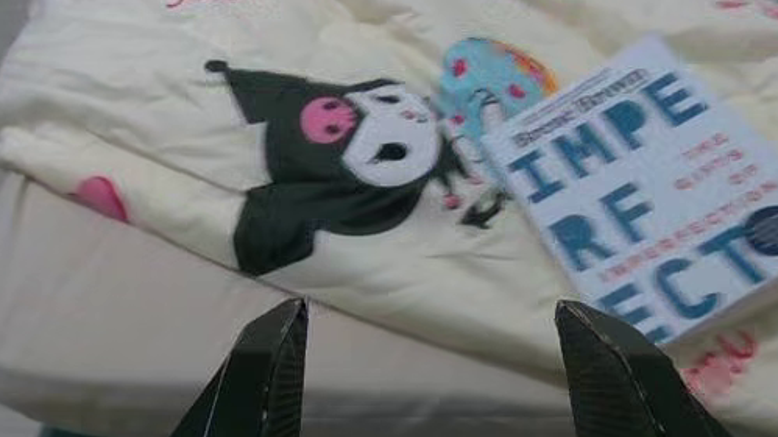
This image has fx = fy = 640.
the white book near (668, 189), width 14.4cm.
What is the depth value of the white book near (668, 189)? 39.3cm.
